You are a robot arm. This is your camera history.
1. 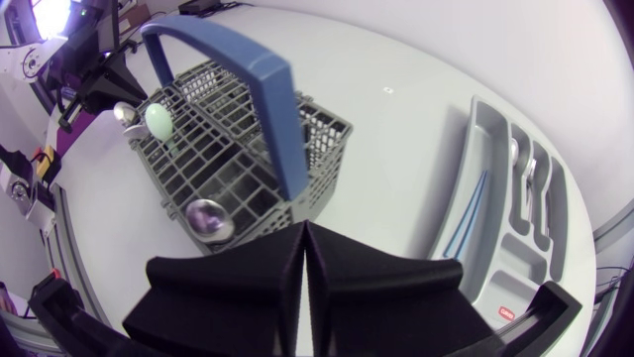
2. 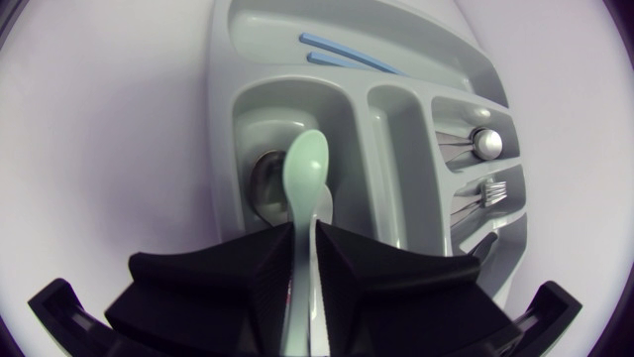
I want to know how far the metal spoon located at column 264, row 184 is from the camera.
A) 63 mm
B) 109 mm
B
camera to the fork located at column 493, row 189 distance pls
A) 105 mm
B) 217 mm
B
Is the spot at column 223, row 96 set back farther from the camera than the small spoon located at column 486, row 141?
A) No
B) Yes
A
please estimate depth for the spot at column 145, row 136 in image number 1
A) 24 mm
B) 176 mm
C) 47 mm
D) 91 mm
B
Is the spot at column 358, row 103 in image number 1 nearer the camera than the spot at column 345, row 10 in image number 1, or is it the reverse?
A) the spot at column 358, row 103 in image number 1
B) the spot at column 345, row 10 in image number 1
A
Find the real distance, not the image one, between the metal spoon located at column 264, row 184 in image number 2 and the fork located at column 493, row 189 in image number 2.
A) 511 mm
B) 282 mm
B
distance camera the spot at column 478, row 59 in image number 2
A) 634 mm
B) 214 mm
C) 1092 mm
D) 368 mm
B
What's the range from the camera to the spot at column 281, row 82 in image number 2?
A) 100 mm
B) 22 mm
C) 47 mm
A
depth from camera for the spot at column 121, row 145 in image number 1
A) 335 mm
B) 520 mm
A
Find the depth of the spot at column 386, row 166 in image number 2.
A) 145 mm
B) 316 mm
A
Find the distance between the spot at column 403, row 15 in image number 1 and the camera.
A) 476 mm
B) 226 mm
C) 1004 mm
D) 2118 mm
A
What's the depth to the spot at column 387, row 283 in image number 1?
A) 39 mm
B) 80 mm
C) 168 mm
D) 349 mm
A
